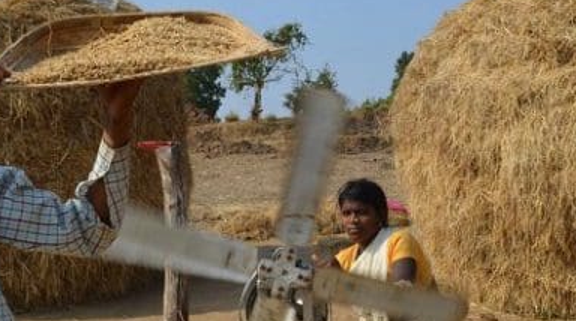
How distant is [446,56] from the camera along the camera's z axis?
8718 mm

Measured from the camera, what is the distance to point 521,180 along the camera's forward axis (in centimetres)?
716

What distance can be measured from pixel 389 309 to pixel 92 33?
65.8 inches

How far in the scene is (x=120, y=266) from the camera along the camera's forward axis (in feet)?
29.5

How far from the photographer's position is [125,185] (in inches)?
86.9

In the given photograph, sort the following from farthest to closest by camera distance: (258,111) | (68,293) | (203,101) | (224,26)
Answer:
(203,101) → (258,111) → (68,293) → (224,26)

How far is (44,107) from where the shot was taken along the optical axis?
814 centimetres

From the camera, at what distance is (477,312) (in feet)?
25.6

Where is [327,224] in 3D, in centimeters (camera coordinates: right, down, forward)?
(57, 91, 1248)

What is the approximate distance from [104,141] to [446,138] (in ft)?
19.8

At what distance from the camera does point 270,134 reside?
23817mm

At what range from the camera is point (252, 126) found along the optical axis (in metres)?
24.2

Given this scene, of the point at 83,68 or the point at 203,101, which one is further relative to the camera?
the point at 203,101

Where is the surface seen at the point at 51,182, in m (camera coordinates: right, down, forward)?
(-2.15, 0.21, 8.17)

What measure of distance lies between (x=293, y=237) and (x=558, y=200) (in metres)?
5.19

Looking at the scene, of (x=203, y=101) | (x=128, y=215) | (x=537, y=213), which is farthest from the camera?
(x=203, y=101)

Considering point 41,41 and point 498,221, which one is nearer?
point 41,41

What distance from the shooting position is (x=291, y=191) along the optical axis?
2.30 meters

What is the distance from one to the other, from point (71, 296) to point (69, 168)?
4.21 ft

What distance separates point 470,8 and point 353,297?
7.28 meters

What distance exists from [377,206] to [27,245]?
1.61 meters

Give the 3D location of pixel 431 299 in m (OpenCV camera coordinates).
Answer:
(0.35, 0.34, 2.14)

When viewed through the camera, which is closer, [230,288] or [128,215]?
[128,215]
